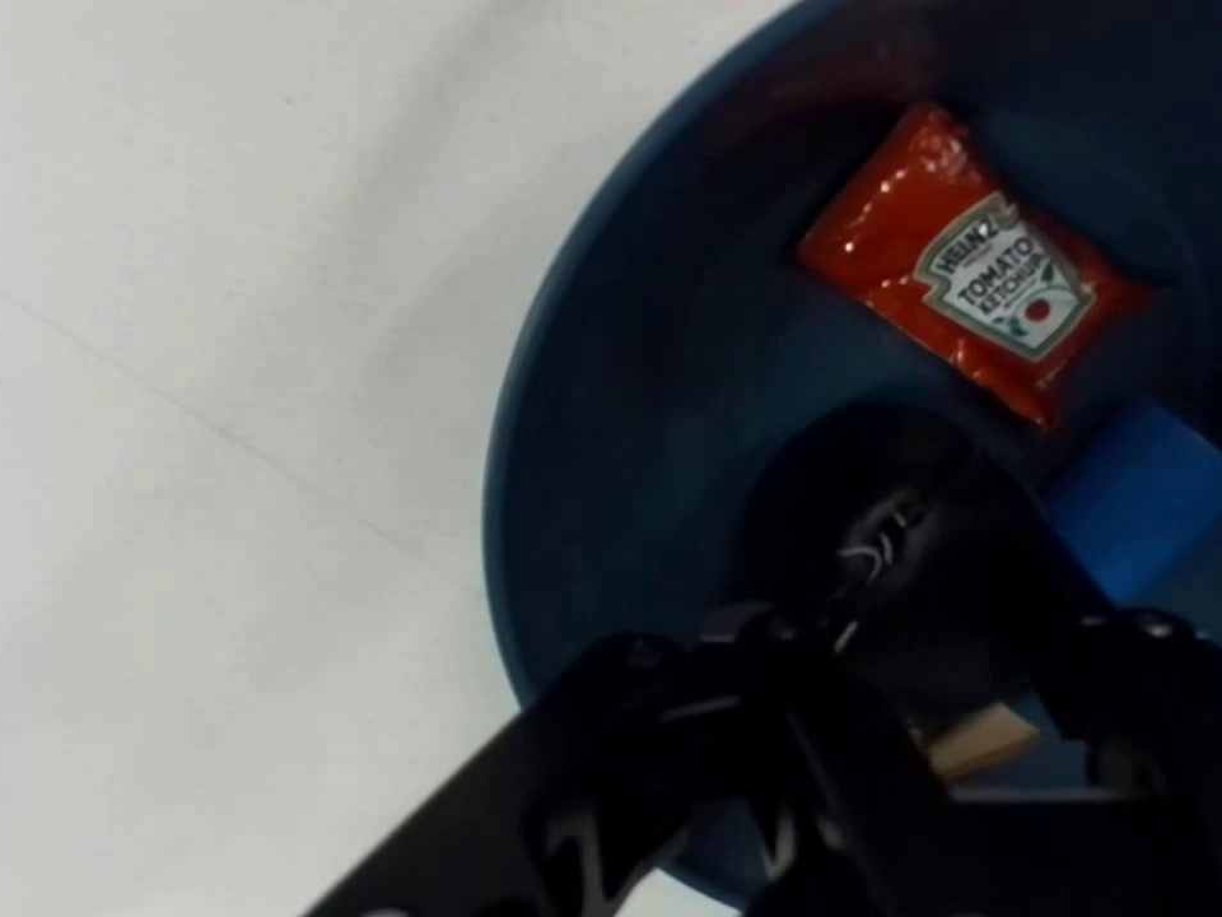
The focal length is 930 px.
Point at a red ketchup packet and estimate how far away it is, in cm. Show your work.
Position in the image: (960, 275)
Opposite edges: (918, 344), (1016, 204)
Apparent size = sqrt((1016 - 918)^2 + (344 - 204)^2) = 171 px
Real size ≈ 3.1 cm
Depth = focal length * real size / apparent size = 930 * 3.1 / 171 = 16.9 cm
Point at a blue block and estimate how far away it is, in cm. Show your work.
Position in the image: (1138, 498)
Opposite edges: (1085, 448), (1190, 546)
Apparent size = sqrt((1190 - 1085)^2 + (546 - 448)^2) = 144 px
Real size ≈ 2.9 cm
Depth = focal length * real size / apparent size = 930 * 2.9 / 144 = 18.7 cm
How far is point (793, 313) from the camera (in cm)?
18.5
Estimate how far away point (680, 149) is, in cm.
11.6
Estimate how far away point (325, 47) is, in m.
0.159
